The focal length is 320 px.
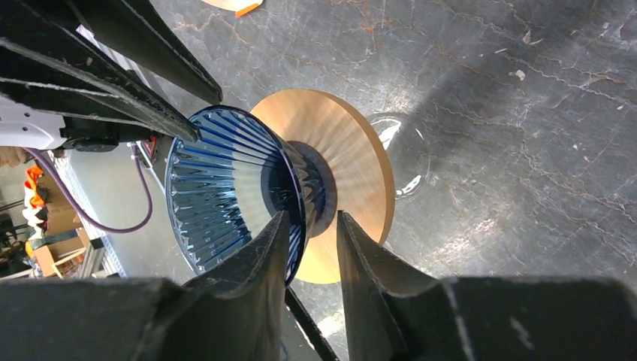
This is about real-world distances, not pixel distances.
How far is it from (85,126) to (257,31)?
0.923ft

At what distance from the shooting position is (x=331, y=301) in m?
0.40

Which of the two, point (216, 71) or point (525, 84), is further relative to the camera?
point (216, 71)

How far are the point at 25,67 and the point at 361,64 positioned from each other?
25.3 centimetres

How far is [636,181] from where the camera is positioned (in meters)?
0.21

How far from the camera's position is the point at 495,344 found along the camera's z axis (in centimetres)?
3.0

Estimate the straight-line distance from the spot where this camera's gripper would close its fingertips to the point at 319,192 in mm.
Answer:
29

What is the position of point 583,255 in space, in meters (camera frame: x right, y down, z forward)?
(0.197, 0.055, 0.237)

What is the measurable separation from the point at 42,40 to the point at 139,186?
60.7 cm

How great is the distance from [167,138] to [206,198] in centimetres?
39.3

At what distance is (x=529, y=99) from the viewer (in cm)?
23.8

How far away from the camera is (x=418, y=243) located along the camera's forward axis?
31.3 cm

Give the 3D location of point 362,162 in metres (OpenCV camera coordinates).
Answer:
(0.023, -0.009, 0.167)

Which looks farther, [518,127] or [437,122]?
[437,122]

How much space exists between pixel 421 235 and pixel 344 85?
0.545 feet

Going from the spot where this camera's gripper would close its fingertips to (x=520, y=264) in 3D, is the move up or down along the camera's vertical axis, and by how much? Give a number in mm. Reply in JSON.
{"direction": "down", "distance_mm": 50}

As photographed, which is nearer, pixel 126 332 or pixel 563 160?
pixel 126 332

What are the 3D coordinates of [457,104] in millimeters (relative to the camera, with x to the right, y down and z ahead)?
(116, -64, 269)

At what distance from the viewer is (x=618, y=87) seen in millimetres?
209

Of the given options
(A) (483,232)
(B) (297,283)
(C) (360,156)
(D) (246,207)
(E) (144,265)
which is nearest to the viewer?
(C) (360,156)

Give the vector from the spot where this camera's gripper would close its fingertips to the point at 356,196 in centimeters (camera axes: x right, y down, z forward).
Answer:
(2.3, -0.9, 2.4)

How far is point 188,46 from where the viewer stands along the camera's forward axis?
468mm

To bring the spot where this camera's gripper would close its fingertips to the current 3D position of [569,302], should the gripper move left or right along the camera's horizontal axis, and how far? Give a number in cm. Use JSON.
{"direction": "right", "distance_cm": 2.8}

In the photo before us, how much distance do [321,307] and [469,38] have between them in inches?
13.21

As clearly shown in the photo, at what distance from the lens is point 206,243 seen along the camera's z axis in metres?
0.19

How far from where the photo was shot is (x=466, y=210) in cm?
28.0

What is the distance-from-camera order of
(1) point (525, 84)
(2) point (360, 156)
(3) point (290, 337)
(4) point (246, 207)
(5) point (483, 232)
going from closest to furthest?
(2) point (360, 156), (4) point (246, 207), (1) point (525, 84), (5) point (483, 232), (3) point (290, 337)
